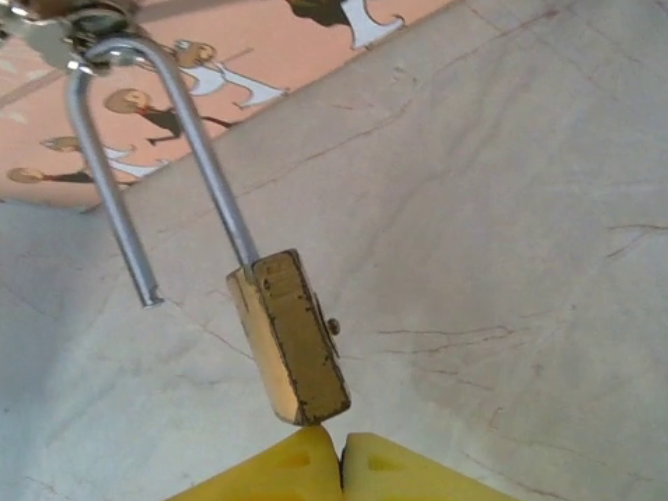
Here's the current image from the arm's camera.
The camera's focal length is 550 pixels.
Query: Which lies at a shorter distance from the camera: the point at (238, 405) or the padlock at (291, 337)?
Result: padlock at (291, 337)
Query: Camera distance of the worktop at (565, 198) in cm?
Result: 10.3
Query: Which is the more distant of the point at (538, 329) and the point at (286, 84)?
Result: point at (286, 84)
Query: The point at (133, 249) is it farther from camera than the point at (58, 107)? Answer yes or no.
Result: No.
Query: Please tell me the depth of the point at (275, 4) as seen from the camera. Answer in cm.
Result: 11.2
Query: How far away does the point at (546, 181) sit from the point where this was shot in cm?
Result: 10.5
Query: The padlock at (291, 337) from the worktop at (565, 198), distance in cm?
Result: 5.8
